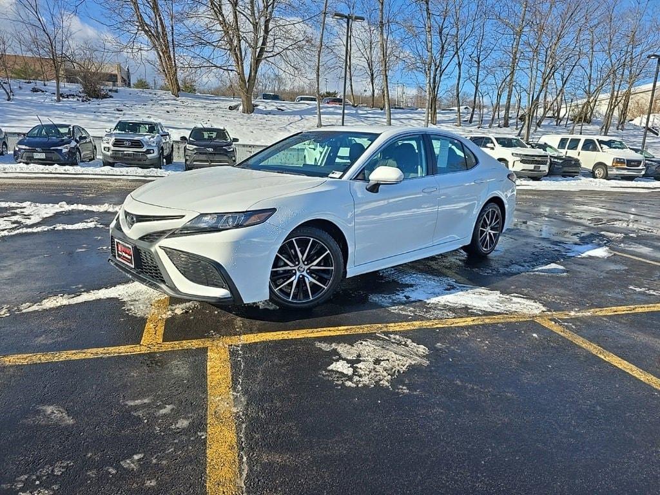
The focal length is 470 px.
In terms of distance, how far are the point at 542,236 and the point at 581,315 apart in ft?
12.7

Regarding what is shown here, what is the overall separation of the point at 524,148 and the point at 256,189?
1849 cm

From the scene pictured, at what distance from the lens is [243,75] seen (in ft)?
109

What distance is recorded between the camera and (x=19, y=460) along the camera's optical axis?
84.2 inches

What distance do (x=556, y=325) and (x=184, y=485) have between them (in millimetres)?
3231

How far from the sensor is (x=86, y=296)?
4.16 m

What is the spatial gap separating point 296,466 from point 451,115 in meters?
50.3

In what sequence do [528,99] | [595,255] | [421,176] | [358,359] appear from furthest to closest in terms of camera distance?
[528,99] → [595,255] → [421,176] → [358,359]

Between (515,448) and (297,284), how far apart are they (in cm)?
206

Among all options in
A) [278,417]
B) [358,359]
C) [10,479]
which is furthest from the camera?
[358,359]

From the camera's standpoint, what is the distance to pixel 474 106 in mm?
44125

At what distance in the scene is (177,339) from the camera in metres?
3.38

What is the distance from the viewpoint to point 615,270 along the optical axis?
19.2ft

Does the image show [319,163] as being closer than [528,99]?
Yes

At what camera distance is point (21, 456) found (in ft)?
7.10

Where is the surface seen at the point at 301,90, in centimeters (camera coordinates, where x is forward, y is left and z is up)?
(6938, 413, 2314)

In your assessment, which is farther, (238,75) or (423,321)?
(238,75)

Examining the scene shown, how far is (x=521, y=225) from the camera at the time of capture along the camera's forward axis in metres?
8.77

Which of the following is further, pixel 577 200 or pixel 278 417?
pixel 577 200

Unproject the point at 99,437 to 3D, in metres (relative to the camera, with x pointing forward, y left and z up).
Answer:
(2.31, 1.13, -0.94)

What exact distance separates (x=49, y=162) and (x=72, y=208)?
8763 mm

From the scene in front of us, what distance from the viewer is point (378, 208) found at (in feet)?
14.0

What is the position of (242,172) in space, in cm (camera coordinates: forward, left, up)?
(451, 84, 72)
